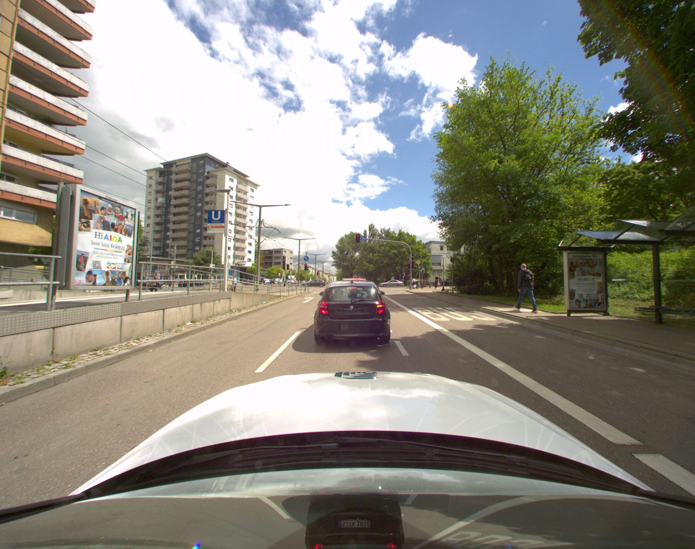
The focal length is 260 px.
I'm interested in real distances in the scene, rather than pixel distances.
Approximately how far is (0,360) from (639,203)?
35.6 metres

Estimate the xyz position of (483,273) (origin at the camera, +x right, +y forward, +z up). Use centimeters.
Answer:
(1020, 2017, 0)

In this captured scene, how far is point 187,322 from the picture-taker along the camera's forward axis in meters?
7.64

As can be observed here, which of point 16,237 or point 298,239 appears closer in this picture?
point 16,237

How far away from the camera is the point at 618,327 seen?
21.7 ft

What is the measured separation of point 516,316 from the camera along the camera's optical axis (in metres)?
8.84

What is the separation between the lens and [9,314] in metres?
3.99

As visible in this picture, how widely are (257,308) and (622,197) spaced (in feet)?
98.4

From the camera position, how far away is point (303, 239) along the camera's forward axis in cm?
5344

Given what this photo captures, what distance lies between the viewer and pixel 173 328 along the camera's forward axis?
6934mm

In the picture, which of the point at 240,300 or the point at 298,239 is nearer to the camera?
the point at 240,300

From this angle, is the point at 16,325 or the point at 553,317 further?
the point at 553,317

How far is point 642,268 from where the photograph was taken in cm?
1300

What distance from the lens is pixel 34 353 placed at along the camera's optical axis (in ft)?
13.1

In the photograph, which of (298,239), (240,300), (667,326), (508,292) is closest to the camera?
(667,326)

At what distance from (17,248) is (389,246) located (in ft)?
172

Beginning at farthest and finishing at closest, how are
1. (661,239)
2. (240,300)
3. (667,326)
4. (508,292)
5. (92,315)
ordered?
1. (508,292)
2. (240,300)
3. (661,239)
4. (667,326)
5. (92,315)

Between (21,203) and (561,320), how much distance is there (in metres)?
36.0

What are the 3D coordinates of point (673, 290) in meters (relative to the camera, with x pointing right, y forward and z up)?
(13.33, 10.79, -0.71)

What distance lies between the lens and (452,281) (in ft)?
74.7

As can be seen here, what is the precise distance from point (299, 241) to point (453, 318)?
1853 inches

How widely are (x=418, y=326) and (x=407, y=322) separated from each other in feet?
2.38

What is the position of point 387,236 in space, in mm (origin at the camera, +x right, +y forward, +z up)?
(9264, 69741, 9745)
